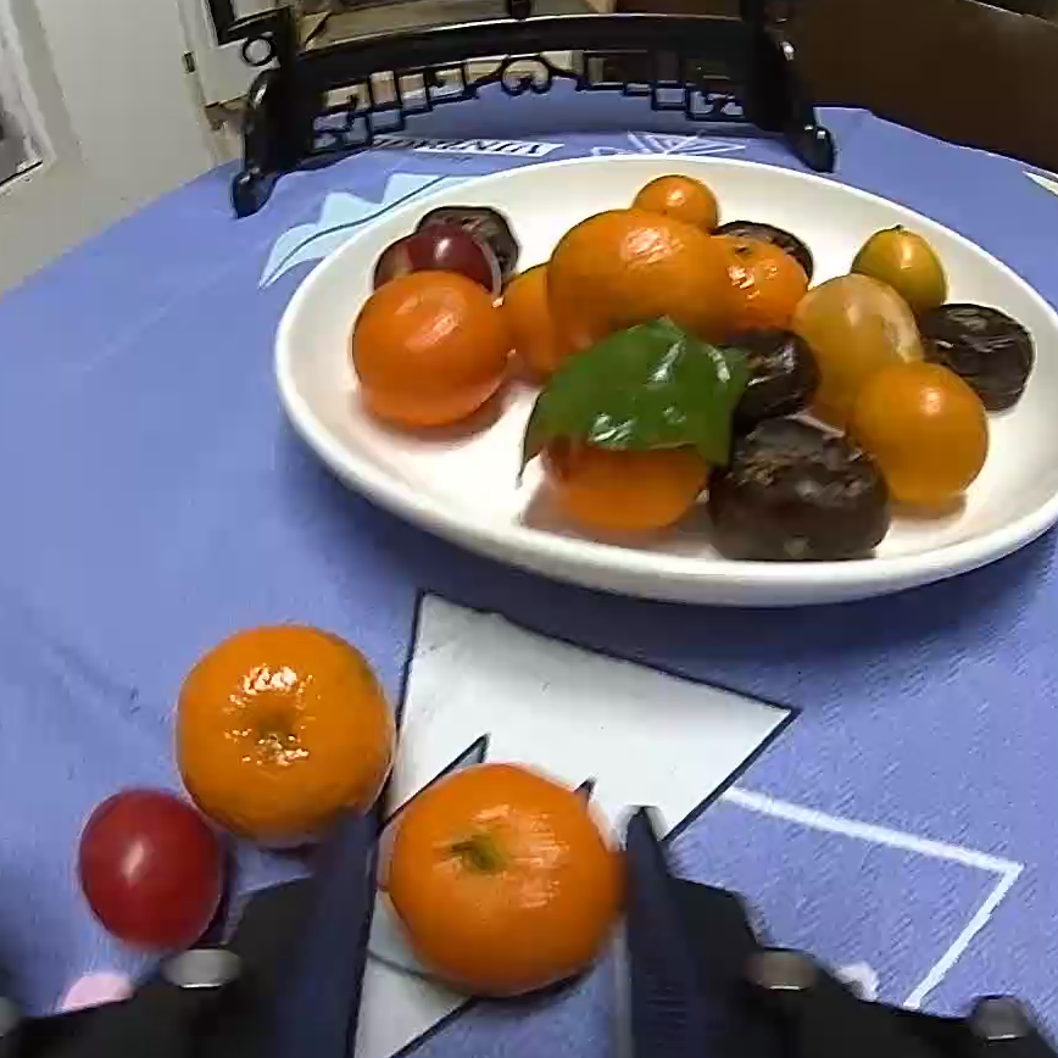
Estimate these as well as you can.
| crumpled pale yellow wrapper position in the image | not visible |
| small round red fruit pixel | (151, 866) |
| estimated width of the small orange mandarin at pixel (504, 878) | 35 mm |
| pixel of the white oval ceramic plate | (1029, 514) |
